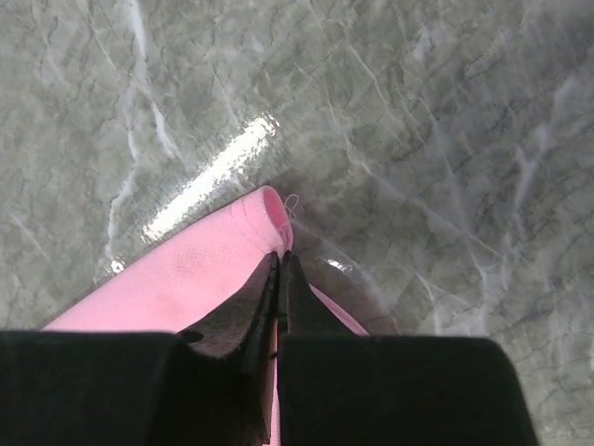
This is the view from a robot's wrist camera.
Question: What is the depth value of pixel (x=307, y=256)? (in cm)
Answer: 16.0 centimeters.

Question: camera to pixel (x=162, y=154) distance pls
(in cm)
Answer: 15.8 centimeters.

Question: From this vantage point, how far off is pixel (x=552, y=386)? (in cm)
Answer: 15.5 centimeters.

Question: What's the distance between pixel (x=166, y=226) and pixel (x=552, y=386)? (in cm)
Answer: 16.8 centimeters.

Question: What's the z-distance of pixel (x=166, y=226) from the camera? (in cm)
Answer: 17.0 centimeters.

